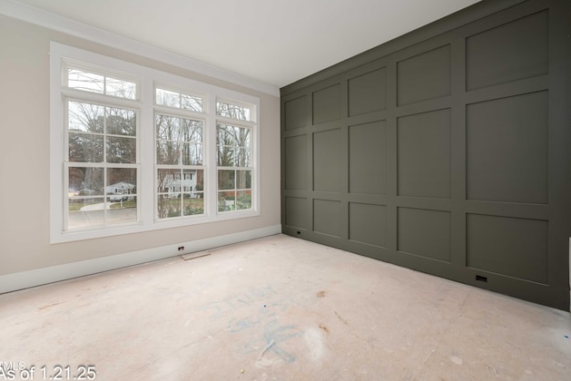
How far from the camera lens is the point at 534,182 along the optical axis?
2374mm

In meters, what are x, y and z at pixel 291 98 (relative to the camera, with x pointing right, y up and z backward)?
(0.12, 1.84, -4.89)

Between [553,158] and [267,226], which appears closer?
[553,158]

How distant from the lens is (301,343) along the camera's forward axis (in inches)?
71.0

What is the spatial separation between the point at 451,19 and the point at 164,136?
4.02 meters

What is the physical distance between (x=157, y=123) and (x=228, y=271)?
239 cm

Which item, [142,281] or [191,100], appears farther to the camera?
[191,100]

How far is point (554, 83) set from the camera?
225 centimetres

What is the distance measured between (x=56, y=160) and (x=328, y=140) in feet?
12.2

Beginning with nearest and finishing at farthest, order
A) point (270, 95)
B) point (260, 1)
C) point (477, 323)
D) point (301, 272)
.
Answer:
1. point (477, 323)
2. point (260, 1)
3. point (301, 272)
4. point (270, 95)

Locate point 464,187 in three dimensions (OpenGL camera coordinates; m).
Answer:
(2.03, 0.04, -2.78)

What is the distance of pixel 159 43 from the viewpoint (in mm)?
3362

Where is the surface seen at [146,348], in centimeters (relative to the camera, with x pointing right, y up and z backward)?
(-99, -113, -175)

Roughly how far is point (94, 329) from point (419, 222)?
11.7 ft

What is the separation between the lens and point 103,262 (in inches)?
124

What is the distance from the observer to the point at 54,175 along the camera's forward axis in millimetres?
2826

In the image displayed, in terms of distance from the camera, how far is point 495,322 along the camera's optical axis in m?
2.07

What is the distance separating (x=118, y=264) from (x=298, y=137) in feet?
11.7

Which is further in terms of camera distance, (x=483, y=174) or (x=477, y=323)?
(x=483, y=174)

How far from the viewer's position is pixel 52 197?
2.82 m

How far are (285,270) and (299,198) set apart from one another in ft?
6.21

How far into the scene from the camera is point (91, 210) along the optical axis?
3.14 metres

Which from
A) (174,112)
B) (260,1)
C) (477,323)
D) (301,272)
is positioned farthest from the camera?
(174,112)
